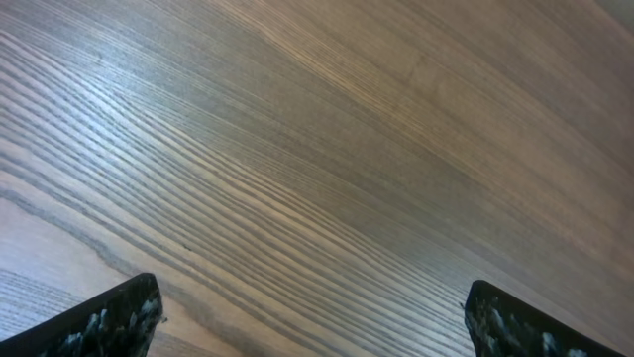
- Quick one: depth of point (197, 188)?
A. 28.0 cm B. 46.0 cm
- A. 28.0 cm
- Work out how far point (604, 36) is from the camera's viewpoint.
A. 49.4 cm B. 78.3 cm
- A. 49.4 cm
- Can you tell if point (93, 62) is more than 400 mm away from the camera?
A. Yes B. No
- B. No
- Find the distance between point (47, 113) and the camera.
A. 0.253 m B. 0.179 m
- A. 0.253 m
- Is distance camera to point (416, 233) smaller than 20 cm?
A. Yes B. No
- B. No
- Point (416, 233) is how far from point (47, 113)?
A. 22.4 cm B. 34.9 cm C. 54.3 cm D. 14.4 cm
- B. 34.9 cm
